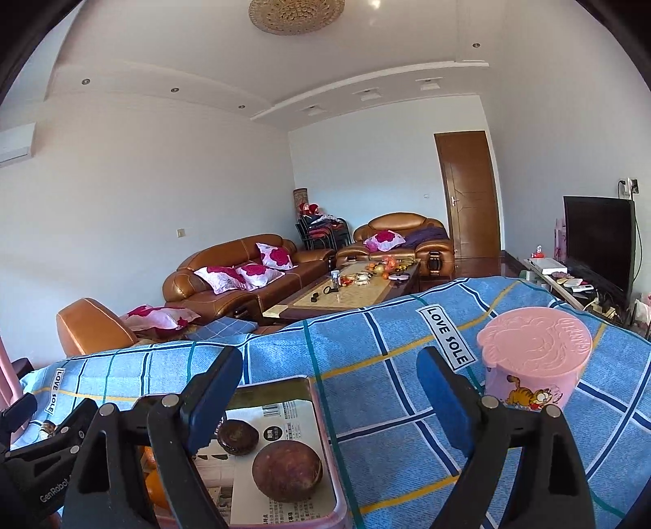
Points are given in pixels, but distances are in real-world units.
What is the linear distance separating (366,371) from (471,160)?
13.909 ft

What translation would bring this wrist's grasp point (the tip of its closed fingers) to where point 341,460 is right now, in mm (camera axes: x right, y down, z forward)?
(10, 115, 41)

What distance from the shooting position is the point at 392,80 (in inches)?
102.88

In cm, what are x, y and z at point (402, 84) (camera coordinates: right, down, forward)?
(108.6, -287.3, 271.6)

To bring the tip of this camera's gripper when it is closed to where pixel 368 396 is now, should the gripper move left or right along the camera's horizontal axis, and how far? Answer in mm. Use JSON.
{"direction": "right", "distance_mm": 40}

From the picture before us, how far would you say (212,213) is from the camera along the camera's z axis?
279.7 cm

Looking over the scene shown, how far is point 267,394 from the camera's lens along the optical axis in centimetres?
22.8

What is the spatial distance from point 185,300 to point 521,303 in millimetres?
2294

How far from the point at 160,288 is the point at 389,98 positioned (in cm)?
420.8

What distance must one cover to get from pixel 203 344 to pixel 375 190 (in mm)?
4073

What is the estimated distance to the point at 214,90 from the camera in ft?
7.27

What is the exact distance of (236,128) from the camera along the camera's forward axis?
306.0 cm

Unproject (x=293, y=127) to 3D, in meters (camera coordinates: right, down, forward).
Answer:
(-0.654, -2.866, 4.024)

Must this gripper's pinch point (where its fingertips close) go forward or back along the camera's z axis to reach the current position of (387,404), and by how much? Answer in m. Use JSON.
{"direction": "forward", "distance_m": 0.095}

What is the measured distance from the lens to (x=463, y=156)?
324.3 cm

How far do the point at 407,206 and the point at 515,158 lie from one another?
1.95 m

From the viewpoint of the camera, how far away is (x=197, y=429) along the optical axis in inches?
2.42

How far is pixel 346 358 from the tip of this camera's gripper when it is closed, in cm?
14.7

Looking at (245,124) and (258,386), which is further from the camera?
(245,124)

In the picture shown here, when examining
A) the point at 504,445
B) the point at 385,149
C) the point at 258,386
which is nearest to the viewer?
the point at 504,445

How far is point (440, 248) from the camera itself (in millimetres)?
2829

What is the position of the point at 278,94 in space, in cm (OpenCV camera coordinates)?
(-70.9, -267.4, 282.6)

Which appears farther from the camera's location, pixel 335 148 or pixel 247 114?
pixel 335 148

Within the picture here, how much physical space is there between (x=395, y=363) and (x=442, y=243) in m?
2.98

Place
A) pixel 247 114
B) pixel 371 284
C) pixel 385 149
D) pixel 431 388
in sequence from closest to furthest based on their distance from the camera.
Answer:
pixel 431 388 → pixel 371 284 → pixel 247 114 → pixel 385 149

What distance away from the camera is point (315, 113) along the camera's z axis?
3.60m

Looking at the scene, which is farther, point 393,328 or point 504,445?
point 393,328
